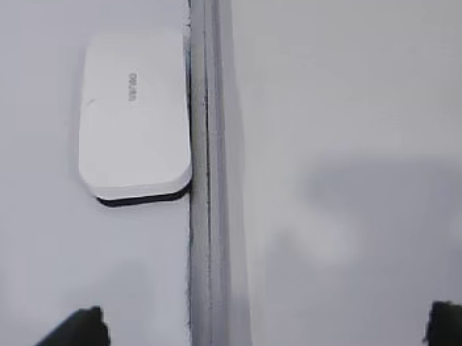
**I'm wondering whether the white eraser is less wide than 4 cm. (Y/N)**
N

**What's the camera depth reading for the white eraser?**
35.6 cm

